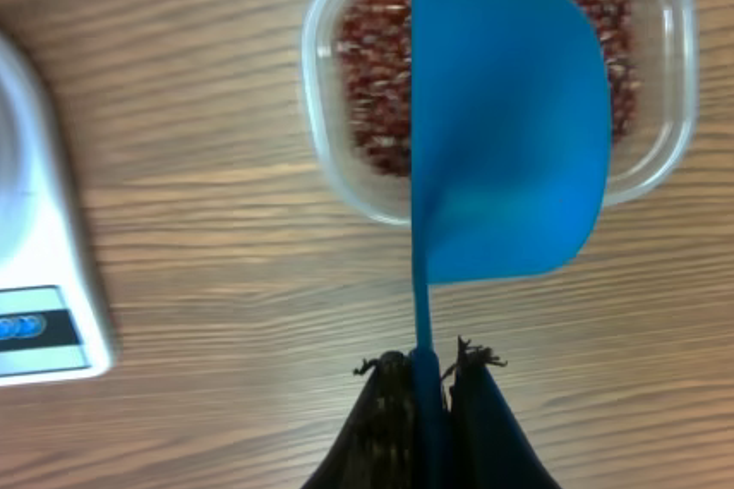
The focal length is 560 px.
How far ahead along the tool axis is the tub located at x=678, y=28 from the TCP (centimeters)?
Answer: 16.0cm.
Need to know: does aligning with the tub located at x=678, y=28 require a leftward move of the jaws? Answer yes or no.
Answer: No.
